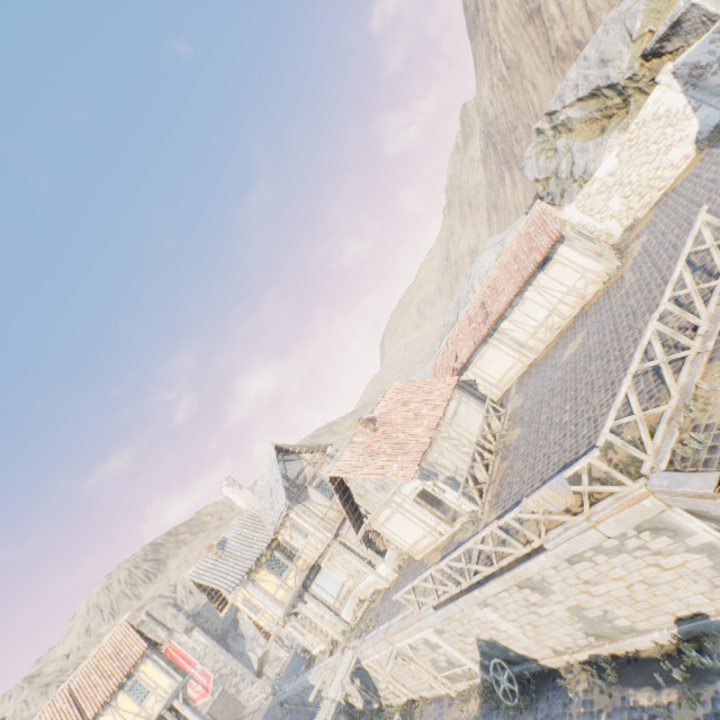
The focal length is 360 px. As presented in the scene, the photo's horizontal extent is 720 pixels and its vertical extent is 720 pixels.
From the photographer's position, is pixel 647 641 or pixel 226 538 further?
pixel 226 538

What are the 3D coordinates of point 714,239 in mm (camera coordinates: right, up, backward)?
(10037, 3420, -10180)

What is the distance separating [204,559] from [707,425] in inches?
1001

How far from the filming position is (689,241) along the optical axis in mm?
8641

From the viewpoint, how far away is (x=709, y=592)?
292 inches

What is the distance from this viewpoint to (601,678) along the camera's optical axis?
940 cm

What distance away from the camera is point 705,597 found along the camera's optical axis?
7.51 metres

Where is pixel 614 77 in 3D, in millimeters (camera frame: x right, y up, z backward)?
(12486, 13864, -17641)

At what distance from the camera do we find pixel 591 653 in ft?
32.1

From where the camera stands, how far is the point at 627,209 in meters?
17.4

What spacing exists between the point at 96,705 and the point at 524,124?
231 feet

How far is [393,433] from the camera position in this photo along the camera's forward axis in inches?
669

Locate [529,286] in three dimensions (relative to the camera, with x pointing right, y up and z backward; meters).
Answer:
(8.50, 3.70, -18.08)

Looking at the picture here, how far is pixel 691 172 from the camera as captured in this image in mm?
14812

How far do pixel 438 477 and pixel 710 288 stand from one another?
10195 millimetres

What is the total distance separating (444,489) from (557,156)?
71.9ft

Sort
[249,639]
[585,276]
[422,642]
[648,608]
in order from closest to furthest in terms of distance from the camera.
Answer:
[648,608], [422,642], [585,276], [249,639]

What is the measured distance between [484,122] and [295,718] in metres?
88.4

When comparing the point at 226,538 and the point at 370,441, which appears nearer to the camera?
the point at 370,441

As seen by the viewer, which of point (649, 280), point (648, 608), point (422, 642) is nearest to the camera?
point (648, 608)

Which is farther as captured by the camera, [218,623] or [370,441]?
[218,623]

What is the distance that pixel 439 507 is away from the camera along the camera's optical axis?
64.8 feet

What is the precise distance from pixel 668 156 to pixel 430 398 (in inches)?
595
